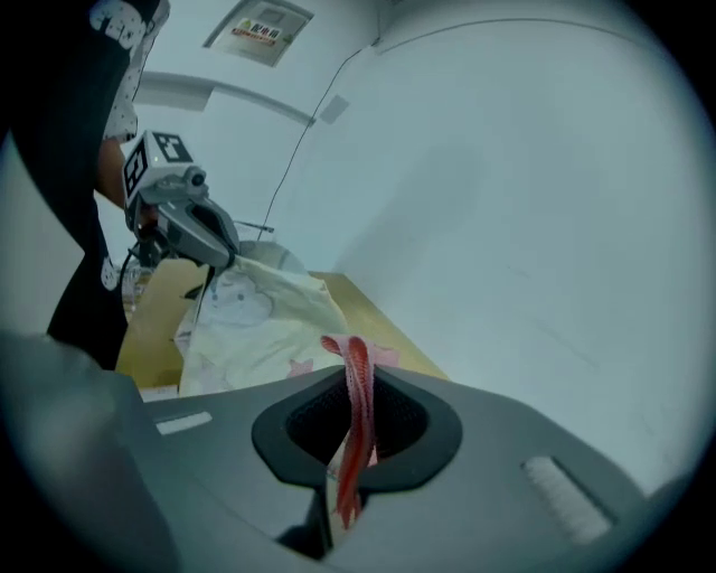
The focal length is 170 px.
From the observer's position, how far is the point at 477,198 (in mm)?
342

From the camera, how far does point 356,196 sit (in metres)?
0.652

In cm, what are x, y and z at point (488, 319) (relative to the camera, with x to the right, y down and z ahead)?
(29.0, 8.3, 32.3)

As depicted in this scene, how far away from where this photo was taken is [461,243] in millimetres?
375

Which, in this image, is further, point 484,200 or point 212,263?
point 484,200

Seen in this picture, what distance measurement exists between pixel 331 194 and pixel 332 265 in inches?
14.60

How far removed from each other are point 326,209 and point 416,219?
1.712 ft

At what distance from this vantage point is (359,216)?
635 mm

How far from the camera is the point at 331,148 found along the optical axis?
2.681 feet

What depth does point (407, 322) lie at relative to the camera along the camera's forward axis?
1.573 feet

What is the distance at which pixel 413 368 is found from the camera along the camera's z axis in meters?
0.370

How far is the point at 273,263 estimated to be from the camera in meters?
0.239

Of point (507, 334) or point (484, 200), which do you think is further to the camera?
point (484, 200)

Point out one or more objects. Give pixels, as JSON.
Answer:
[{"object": "cloth", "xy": [356, 431]}]

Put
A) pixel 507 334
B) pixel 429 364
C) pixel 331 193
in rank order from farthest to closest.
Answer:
pixel 331 193
pixel 429 364
pixel 507 334

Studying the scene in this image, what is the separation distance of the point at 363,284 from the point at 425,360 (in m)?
0.332

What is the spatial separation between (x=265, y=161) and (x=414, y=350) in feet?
4.115

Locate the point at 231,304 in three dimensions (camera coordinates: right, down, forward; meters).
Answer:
(-0.138, 0.024, 0.154)
